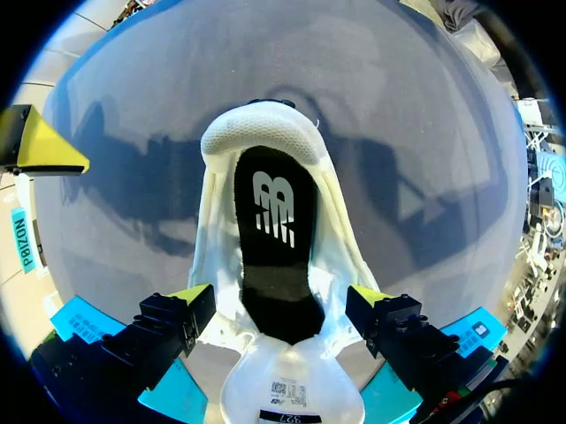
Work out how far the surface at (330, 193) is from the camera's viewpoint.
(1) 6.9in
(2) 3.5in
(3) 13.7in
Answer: (2)
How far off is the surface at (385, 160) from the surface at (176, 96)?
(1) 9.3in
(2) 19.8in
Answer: (1)
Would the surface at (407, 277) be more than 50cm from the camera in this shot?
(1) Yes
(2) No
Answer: (2)
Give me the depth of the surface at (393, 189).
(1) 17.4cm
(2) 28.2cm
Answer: (1)
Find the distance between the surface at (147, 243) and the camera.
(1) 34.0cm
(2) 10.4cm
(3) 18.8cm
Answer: (3)
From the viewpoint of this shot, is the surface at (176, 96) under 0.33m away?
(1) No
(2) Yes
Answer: (2)
